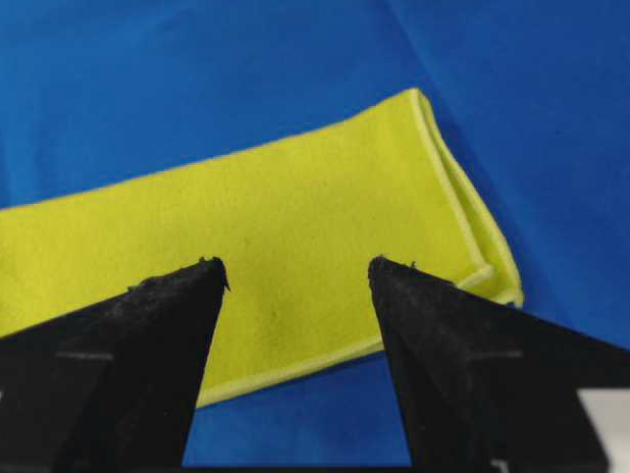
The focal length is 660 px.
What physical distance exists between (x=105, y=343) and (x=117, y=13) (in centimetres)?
44.7

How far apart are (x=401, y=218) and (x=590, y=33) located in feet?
0.632

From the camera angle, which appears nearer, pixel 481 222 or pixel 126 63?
pixel 481 222

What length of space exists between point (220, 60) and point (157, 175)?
4.28 inches

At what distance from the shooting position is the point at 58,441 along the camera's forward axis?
0.076 metres

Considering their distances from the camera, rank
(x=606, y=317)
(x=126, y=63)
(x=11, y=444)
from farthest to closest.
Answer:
1. (x=126, y=63)
2. (x=606, y=317)
3. (x=11, y=444)

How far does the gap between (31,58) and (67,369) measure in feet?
1.468

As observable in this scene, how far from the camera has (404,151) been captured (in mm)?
375

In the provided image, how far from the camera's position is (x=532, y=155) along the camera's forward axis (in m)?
0.380

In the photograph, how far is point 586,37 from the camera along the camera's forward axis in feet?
1.412

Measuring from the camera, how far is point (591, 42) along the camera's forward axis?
42.8cm

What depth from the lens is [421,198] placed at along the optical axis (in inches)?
14.17

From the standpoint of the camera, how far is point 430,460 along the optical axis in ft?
0.378

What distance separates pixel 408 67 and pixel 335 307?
180 mm

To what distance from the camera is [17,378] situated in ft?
0.258

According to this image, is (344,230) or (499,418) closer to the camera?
(499,418)

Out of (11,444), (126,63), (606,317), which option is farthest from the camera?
(126,63)

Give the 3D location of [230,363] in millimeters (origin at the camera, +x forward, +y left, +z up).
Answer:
(322, 41, -62)

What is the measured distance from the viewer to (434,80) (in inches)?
16.58

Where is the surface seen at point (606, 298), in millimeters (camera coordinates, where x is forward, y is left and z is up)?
(328, -143, -30)

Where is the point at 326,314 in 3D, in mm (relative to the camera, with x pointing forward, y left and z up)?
(334, -6, -39)

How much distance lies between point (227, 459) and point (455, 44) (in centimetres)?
29.5

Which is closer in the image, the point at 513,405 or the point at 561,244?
the point at 513,405
